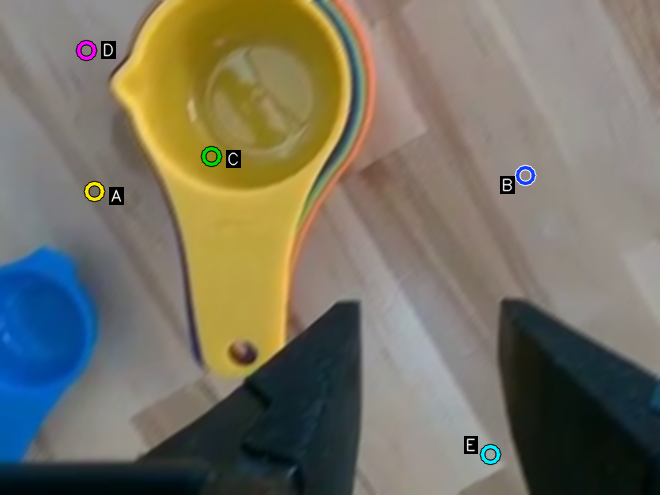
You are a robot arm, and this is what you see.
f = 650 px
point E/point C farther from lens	point E
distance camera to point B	26.6 cm
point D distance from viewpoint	27.4 cm
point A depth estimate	28.2 cm
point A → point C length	7.8 cm
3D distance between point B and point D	19.3 cm
